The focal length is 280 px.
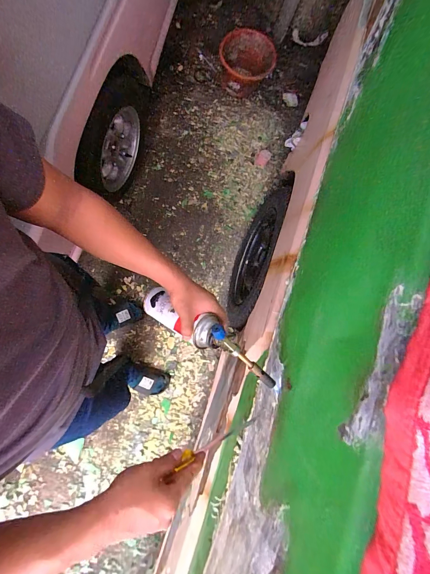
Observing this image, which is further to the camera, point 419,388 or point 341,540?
point 341,540

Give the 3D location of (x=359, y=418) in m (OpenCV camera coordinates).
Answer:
(0.145, 0.130, 0.341)

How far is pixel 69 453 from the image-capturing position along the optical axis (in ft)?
3.941

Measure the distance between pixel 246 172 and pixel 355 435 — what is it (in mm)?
1269

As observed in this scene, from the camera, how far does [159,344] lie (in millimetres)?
1282

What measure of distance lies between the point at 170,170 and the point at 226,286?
2.048ft

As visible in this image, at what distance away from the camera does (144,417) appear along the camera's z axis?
1259 mm

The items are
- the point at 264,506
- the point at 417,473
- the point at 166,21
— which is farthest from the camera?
the point at 166,21

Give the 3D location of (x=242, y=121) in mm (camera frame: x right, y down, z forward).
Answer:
(122, -851, 1367)

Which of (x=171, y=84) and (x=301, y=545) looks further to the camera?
(x=171, y=84)

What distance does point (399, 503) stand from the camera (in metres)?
0.269

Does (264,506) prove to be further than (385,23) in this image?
No

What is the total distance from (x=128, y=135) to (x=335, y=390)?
1.095 metres

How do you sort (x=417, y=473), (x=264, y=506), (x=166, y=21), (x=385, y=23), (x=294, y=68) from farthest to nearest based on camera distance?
(x=294, y=68), (x=166, y=21), (x=385, y=23), (x=264, y=506), (x=417, y=473)

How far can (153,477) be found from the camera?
0.380m

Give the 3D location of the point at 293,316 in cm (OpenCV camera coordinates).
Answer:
(13.4, 4.5, 55.8)

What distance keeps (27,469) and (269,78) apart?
2074 millimetres

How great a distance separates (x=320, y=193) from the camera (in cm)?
61.6

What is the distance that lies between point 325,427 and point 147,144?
1331mm

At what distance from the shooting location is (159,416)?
49.96 inches

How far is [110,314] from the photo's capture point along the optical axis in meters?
1.226

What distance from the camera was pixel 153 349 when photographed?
1278mm

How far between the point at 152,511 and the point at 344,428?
0.240 meters
